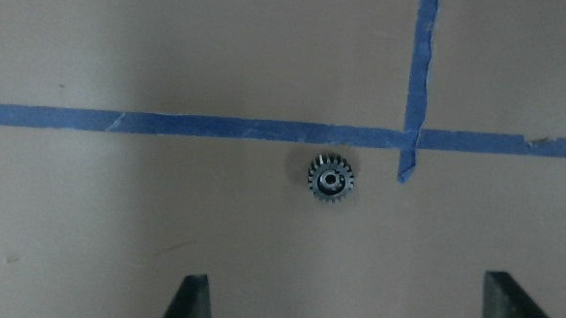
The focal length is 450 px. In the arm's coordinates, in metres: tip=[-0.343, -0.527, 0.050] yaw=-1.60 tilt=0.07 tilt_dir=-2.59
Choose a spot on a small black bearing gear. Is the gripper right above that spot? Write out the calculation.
Small black bearing gear: at (330, 178)
Going straight down, the gripper lands at: (329, 214)
Gap right in the picture ≈ 0.000 m
Gap up in the picture ≈ 0.020 m
Picture right, in the arm's axes = (cos(yaw), sin(yaw)) = (cos(-1.60), sin(-1.60)) = (-0.029, -1.000)
Picture up, in the arm's axes = (-sin(yaw), cos(yaw)) = (1.000, -0.029)
Move = gap right * picture right + gap up * picture up = 0.000 * (-0.029, -1.000) + 0.020 * (1.000, -0.029) = (0.020, -0.001) m
Target = tip + move = (-0.343, -0.527) + (0.020, -0.001) = (-0.323, -0.528) m
Distance to move = sqrt(0.020^2 + (-0.001)^2) = 0.02002 m
Lined up (within 0.02 m)? 0.02002 >= 0.02, so no
